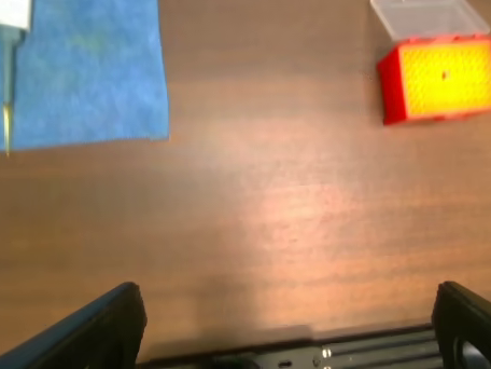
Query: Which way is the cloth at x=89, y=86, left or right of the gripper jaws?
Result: left
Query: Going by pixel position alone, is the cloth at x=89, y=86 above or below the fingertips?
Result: above
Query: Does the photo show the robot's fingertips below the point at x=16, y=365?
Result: no
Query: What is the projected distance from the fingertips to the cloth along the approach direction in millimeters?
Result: approx. 306 mm
